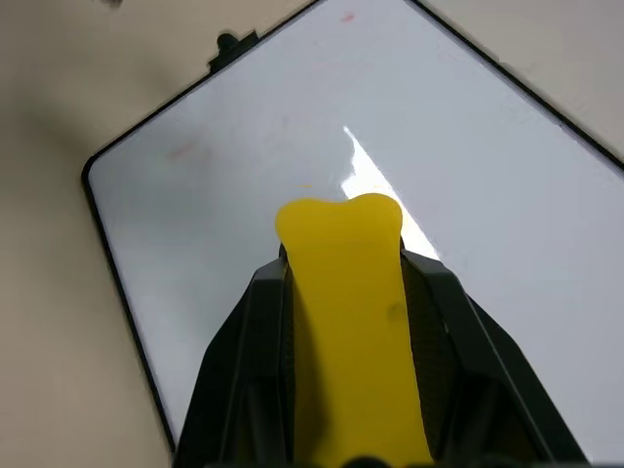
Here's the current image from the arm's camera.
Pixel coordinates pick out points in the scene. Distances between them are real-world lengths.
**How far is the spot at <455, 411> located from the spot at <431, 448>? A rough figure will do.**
14 millimeters.

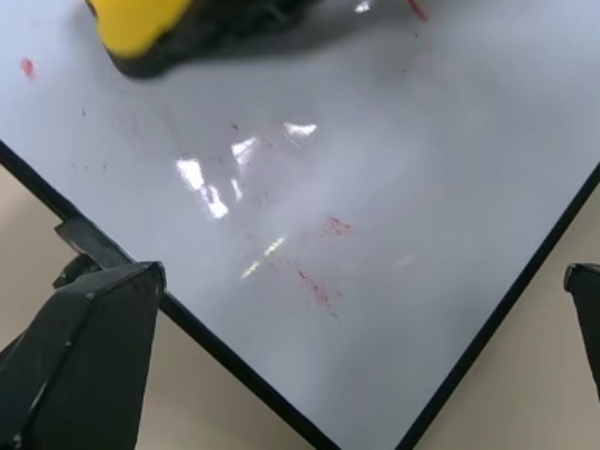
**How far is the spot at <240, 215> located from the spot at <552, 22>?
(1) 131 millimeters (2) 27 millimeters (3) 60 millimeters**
1

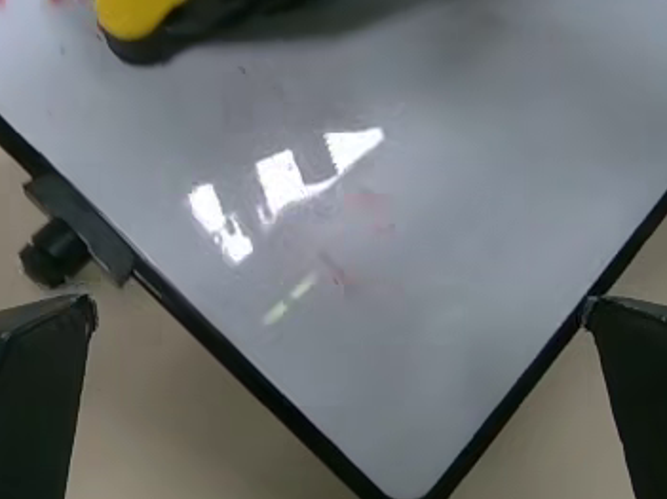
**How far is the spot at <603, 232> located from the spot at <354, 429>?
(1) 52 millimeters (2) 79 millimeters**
2

